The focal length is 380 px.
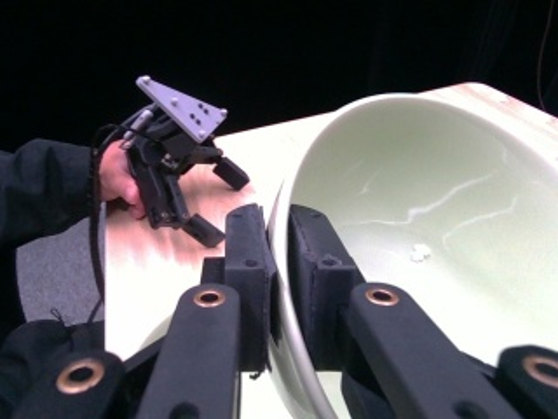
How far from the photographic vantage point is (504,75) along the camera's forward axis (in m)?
1.591

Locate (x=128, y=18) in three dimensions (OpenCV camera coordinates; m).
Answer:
(-0.401, -0.508, 0.970)

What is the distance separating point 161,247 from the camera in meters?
0.380

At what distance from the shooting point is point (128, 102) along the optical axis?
1.093 m

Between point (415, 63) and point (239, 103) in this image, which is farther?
point (415, 63)

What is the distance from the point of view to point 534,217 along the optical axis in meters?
0.149

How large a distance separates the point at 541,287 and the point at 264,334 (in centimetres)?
12.1

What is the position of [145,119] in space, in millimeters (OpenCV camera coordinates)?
(-124, -83, 341)

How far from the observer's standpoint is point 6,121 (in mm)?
965

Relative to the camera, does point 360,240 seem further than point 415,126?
Yes

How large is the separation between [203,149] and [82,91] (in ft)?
2.671

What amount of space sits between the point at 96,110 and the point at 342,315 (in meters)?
1.173

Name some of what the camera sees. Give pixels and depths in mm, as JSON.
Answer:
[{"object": "held bowl", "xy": [450, 234], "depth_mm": 175}]

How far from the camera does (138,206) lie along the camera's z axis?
0.401m

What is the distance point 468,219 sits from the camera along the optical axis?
0.561ft

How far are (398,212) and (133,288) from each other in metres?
0.258

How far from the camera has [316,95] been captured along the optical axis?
1411 millimetres

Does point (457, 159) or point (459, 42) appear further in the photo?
point (459, 42)
